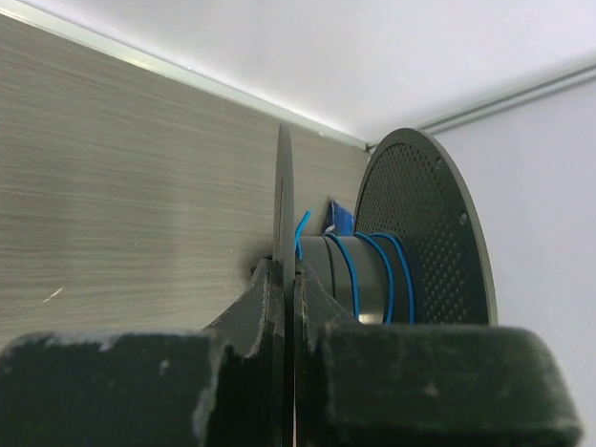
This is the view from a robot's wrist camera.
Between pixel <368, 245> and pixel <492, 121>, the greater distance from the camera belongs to pixel <492, 121>.
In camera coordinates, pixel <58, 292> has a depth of forty-three centimetres.
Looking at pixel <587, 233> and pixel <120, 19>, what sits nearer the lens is pixel <120, 19>.
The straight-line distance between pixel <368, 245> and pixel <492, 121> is seventy-five centimetres.
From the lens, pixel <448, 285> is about fourteen centimetres away.
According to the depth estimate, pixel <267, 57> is sixty-one centimetres from the camera.
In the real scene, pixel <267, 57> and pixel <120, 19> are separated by twenty-two centimetres, point to point.
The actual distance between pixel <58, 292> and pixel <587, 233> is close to eighty-four centimetres.
